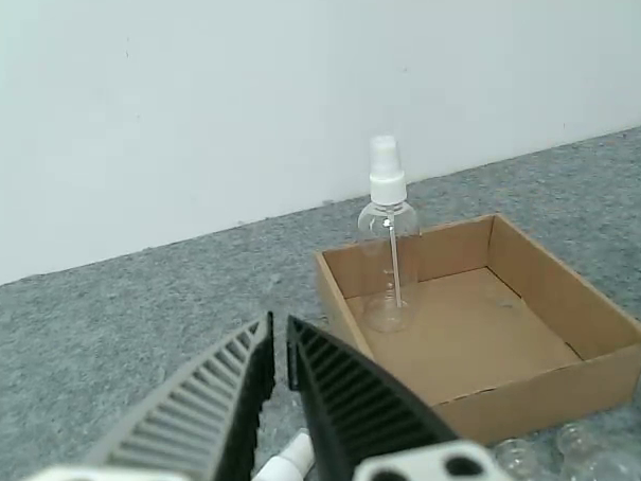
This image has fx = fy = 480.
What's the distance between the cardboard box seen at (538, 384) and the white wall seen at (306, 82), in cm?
About 35.2 cm.
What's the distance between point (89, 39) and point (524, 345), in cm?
About 41.7 cm.
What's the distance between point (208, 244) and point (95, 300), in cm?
About 11.9 cm.
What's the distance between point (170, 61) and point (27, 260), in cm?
About 23.7 cm.
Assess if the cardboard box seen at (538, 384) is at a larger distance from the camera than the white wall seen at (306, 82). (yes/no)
No.
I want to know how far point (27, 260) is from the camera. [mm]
About 468 mm.
